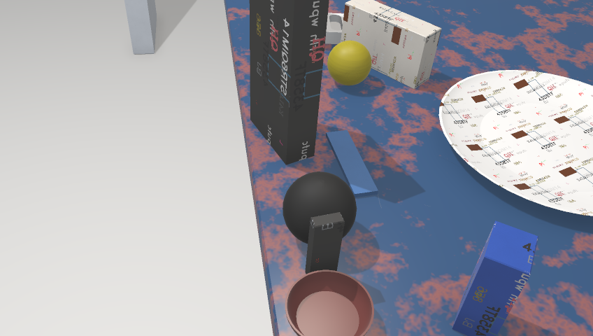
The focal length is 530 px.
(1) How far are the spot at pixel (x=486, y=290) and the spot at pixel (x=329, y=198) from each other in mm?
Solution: 142 millimetres.
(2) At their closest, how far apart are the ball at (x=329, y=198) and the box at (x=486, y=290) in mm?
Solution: 107 millimetres.
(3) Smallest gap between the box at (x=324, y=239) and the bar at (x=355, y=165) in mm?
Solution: 92 millimetres.
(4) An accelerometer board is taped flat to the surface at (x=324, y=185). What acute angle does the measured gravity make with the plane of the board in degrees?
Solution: 82°.
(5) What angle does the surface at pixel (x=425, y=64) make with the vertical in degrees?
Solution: 0°.
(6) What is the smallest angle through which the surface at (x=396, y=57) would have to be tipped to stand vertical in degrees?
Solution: 0°.
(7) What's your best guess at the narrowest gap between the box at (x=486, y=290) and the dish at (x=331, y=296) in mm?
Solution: 67 millimetres.
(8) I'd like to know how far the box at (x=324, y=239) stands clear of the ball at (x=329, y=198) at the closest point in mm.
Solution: 7 millimetres.
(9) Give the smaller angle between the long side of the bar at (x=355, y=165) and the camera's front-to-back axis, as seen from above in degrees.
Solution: 17°.
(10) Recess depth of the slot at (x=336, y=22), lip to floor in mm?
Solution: 11 millimetres.
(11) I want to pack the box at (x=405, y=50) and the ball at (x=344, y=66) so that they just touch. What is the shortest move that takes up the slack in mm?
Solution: 24 millimetres.
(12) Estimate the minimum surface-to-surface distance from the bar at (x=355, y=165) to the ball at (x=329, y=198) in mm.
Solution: 36 millimetres.
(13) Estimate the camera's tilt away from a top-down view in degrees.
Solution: 48°.
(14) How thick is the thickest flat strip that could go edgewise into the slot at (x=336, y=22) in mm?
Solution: 18 millimetres.
